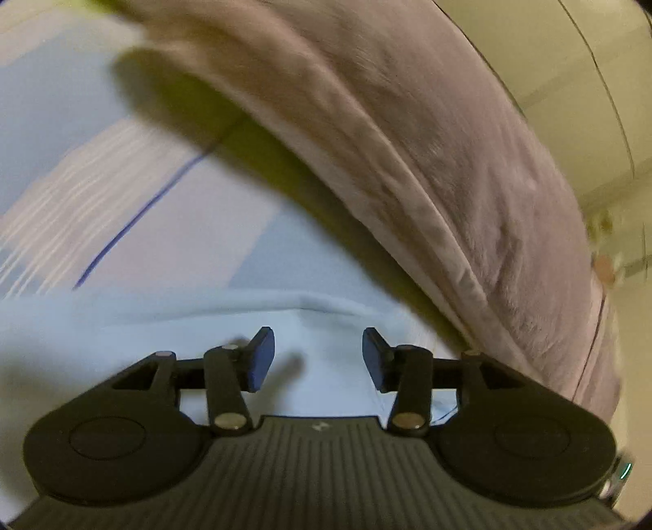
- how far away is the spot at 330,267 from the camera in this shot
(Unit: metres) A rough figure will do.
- Roughly 0.25 metres
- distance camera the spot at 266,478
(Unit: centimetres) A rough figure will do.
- Roughly 4 centimetres
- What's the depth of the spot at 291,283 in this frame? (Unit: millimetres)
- Roughly 215 millimetres
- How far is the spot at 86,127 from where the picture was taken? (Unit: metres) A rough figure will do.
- Roughly 0.13 metres
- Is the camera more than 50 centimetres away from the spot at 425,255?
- No
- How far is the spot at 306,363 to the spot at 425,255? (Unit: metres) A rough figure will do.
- Roughly 0.12 metres
